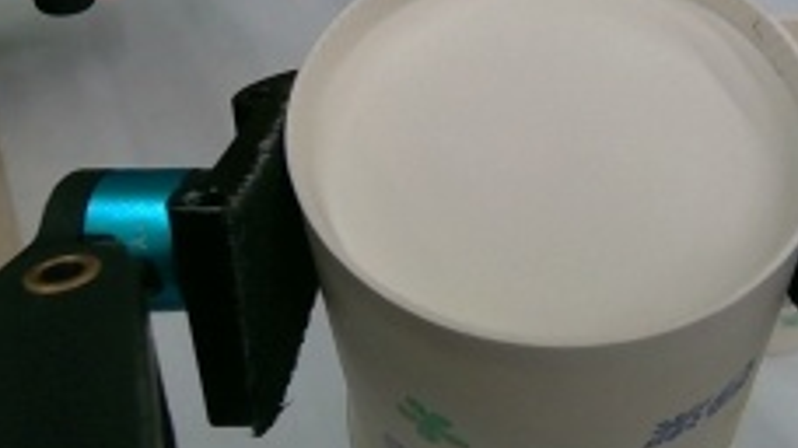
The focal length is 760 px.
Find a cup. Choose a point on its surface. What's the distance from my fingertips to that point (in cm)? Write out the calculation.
Where the fingertips would meet: at (542, 207), depth ≈ 11.2 cm
Cup: at (554, 201), depth ≈ 8.4 cm
Ahead = object depth - fingertip depth = 8.4 - 11.2 = -2.8 cm
Right of the fingertips ≈ -0.1 cm
Down from the fingertips ≈ -0.2 cm
Distance = sqrt(ahead^2 + right^2 + down^2) = sqrt((-2.8)^2 + (-0.1)^2 + (-0.2)^2) = 2.8 cm
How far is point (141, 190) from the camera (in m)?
0.09
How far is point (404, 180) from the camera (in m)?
0.09
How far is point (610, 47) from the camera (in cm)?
9.5
